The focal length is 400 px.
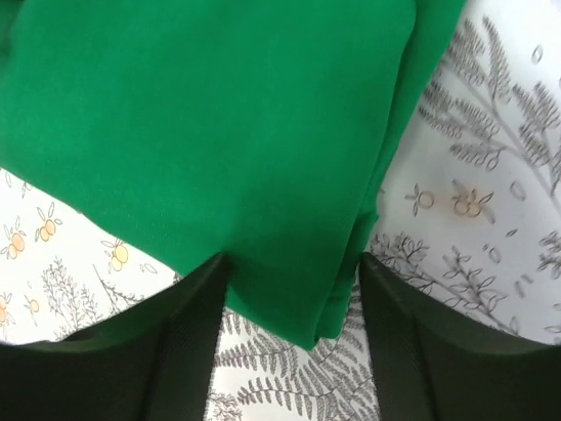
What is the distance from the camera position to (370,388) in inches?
6.52

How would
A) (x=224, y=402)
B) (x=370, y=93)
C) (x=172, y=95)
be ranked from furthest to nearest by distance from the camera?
(x=224, y=402) → (x=172, y=95) → (x=370, y=93)

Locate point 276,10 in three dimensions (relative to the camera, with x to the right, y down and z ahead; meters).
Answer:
(-0.001, -0.068, 0.136)

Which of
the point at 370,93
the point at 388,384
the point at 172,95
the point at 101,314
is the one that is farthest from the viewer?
the point at 101,314

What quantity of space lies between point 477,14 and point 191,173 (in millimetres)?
113

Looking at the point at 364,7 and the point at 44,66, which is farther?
the point at 44,66

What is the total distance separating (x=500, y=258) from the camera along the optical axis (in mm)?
137

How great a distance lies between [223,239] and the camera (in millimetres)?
148

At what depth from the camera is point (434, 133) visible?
14.3cm

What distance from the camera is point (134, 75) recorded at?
158mm

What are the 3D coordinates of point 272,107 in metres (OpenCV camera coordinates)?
(-0.003, -0.035, 0.136)

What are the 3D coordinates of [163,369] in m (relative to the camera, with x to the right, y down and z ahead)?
(-0.023, 0.032, 0.081)

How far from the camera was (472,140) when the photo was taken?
13.7cm

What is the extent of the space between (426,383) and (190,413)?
2.36 inches

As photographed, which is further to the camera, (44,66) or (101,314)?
(101,314)

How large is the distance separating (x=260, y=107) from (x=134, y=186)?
2.42 inches

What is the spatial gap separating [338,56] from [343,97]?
0.044ft

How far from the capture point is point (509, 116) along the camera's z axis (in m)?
0.131

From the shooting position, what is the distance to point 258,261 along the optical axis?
0.474ft

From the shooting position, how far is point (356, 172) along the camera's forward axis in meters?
0.128

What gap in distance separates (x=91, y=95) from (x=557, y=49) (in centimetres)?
17.0

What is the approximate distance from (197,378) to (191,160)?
0.077 metres

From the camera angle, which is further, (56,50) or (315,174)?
(56,50)
